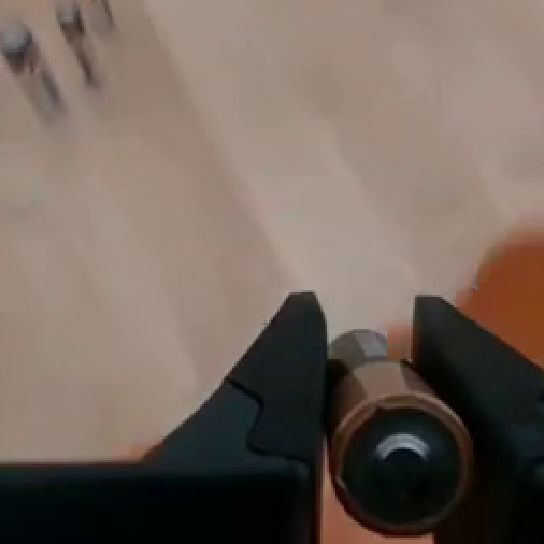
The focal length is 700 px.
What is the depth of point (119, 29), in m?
0.338
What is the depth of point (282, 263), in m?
0.275
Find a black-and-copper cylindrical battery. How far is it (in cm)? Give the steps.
Location: (398, 435)
Edges: (399, 362), (399, 534)
Span in the image = 534 - 362 = 172 px
Physical span ≈ 1.8 cm
Distance from the camera = focal length × physical span / span in the image = 700 × 1.8 / 172 = 7.3 cm
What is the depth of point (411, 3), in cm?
34.4
